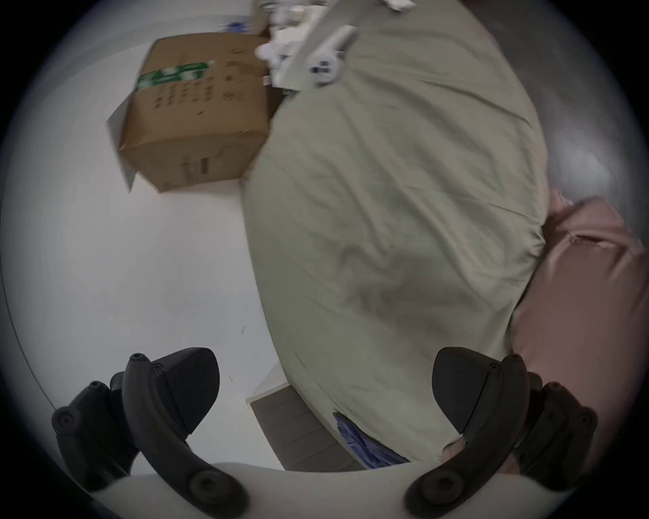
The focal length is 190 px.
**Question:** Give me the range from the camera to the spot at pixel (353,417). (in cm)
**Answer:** 52.1 cm

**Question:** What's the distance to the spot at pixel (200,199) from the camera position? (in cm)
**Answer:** 91.7 cm

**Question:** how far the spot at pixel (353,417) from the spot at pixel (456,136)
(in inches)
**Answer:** 30.7 in

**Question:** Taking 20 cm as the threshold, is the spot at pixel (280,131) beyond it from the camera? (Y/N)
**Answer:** Y

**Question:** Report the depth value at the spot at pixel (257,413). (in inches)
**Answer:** 40.6 in

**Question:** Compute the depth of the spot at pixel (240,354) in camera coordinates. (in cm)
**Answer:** 112.8 cm

